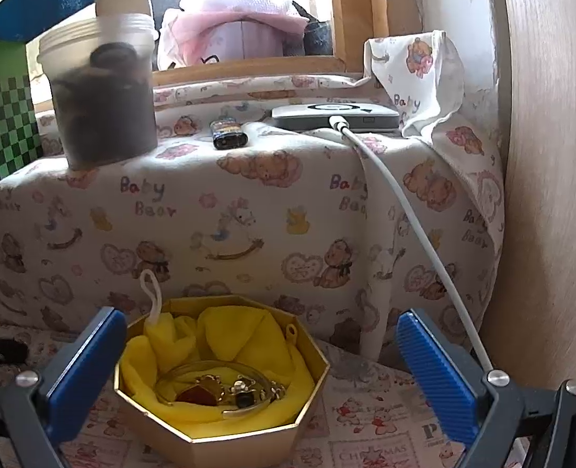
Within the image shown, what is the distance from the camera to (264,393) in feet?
0.559

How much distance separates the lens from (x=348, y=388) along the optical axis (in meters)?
0.204

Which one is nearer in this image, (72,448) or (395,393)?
(72,448)

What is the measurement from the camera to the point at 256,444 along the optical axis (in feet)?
0.419

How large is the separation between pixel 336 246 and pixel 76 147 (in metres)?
0.199

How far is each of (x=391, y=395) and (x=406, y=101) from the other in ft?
0.762

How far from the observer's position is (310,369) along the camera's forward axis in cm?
19.1

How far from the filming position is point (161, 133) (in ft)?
0.877

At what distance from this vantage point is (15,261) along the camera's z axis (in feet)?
0.646

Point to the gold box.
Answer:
[214,434]

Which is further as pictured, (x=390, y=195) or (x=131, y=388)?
(x=390, y=195)

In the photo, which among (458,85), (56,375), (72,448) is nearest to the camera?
(56,375)

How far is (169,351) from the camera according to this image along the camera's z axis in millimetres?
170

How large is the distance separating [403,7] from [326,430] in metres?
0.363

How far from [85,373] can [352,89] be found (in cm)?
29.6

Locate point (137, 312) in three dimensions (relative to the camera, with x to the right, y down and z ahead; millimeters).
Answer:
(-118, 64, 229)

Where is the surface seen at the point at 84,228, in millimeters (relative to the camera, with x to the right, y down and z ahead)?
(-143, -2, 194)

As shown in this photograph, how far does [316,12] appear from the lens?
324 mm
